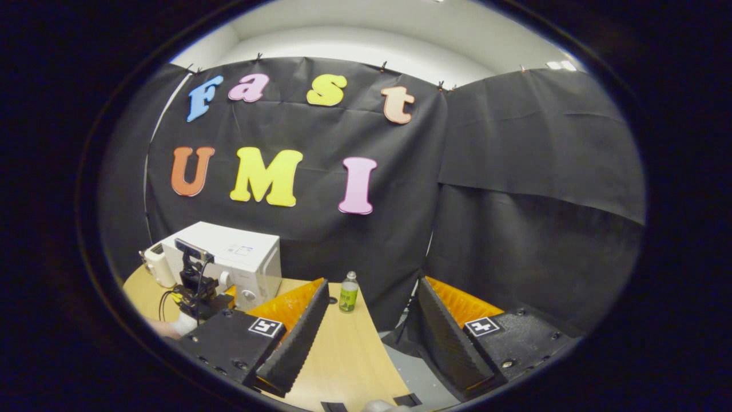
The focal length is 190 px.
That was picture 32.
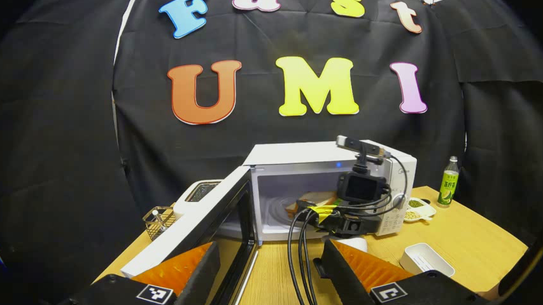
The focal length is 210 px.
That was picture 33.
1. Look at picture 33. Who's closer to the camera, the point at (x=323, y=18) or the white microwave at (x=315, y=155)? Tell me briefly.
It's the white microwave at (x=315, y=155).
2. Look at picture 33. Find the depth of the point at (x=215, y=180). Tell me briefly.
Depth: 53.1cm.
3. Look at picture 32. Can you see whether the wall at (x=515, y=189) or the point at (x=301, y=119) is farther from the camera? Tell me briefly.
Farther: the point at (x=301, y=119)
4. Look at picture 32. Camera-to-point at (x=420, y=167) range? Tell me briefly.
About 94.7cm.
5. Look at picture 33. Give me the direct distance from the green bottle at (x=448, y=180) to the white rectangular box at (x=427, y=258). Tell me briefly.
They're about 34.5cm apart.
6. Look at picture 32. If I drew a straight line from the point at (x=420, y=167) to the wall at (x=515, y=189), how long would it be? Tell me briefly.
That's roughly 52.9cm.
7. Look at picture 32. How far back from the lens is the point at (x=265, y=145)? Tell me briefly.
Approximately 76.6cm.
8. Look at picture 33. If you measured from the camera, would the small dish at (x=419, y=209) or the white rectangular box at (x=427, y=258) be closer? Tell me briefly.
The closer one is the white rectangular box.
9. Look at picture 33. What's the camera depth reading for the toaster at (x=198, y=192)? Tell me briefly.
It's about 45.4cm away.
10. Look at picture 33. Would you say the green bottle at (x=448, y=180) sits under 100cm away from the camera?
Yes.
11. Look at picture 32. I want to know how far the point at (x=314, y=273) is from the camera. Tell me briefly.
Depth: 91.6cm.
